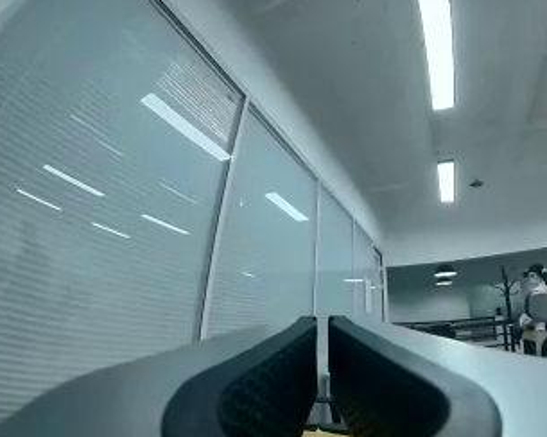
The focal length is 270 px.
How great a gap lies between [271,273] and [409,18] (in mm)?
2431

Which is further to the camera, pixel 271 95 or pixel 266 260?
pixel 271 95

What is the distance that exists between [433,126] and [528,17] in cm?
177.4

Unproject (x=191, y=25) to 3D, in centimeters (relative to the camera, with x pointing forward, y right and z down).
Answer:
(111.7, -42.9, -90.9)

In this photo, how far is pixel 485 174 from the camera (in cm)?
379.5

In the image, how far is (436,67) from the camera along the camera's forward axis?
1504mm

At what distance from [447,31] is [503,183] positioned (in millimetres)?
3830

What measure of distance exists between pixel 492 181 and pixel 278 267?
14.302ft

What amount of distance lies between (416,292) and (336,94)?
4.304 m

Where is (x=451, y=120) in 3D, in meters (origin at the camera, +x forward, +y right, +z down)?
(2.921, 2.301, -1.262)

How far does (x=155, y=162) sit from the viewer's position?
100.2cm

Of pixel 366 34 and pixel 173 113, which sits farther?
pixel 366 34

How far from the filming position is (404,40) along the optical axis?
79.97 inches

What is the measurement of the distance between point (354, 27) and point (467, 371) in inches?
106.74

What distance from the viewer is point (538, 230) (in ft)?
10.456

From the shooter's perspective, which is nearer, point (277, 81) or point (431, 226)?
point (277, 81)

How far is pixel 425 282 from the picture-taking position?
16.179 feet

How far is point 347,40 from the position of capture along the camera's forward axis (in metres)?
2.135

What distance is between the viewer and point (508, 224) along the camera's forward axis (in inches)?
137.22

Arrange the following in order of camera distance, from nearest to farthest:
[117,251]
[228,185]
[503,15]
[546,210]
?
[117,251], [228,185], [503,15], [546,210]

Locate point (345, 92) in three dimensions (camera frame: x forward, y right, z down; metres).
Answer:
(2.682, 0.758, -1.382)

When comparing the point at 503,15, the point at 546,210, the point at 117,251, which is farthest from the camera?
the point at 546,210

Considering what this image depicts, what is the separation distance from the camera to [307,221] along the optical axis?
209.4cm
